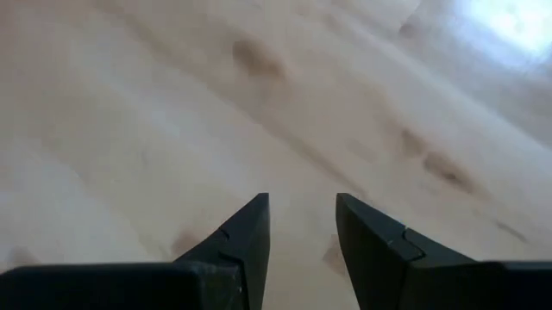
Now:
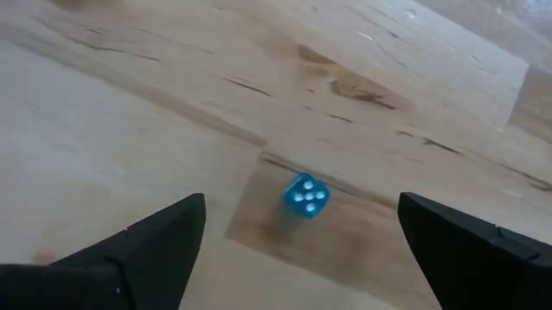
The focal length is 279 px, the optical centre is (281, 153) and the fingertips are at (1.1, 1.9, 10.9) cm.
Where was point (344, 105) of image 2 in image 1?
[431, 179]
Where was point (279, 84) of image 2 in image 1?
[383, 154]
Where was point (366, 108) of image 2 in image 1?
[448, 185]
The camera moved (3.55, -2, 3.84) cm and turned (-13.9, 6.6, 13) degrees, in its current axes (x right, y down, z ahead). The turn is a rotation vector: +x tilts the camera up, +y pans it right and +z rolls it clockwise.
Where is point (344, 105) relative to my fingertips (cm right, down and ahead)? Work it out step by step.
Same point in image 1: (431, 179)
Lens distortion: small
With the camera's turn undone = (431, 179) rotated by (13.9, -6.6, -13) degrees = (389, 82)
Shift in x = 389 - 344 = 45 px
Pixels from centre = 389 - 281 = 108 px
Depth = (focal length · move right - pixels from centre · move ahead) / shift = (279 · 3.55 - 108 · 3.84) / 45 = (990.45 - 414.72) / 45 = 575.73 / 45 = 12.8 cm
Right of the camera = (x - centre x) · depth / focal length = (344 - 281) · 12.8 / 279 = 2.9 cm
Down from the camera = (y - centre y) · depth / focal length = (105 - 153) · 12.8 / 279 = -2.2 cm
Offset = (right, down, depth) - fingertips = (2.9, -2.2, 12.8) - (1.1, 1.9, 10.9) = (1.8, -4.1, 1.9) cm
Is that point where the fingertips would close? no
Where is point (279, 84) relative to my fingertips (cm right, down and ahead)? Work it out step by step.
Same point in image 1: (383, 154)
Lens distortion: small
With the camera's turn undone = (383, 154) rotated by (13.9, -6.6, -13) degrees = (341, 67)
Shift in x = 341 - 279 = 62 px
Pixels from centre = 341 - 281 = 60 px
Depth = (focal length · move right - pixels from centre · move ahead) / shift = (279 · 3.55 - 60 · 3.84) / 62 = (990.45 - 230.4) / 62 = 760.05 / 62 = 12.3 cm
Right of the camera = (x - centre x) · depth / focal length = (279 - 281) · 12.3 / 279 = -0.1 cm
Down from the camera = (y - centre y) · depth / focal length = (84 - 153) · 12.3 / 279 = -3.0 cm
Offset = (right, down, depth) - fingertips = (-0.1, -3.0, 12.3) - (1.1, 1.9, 10.9) = (-1.2, -4.9, 1.4) cm
Is that point where the fingertips would close? no
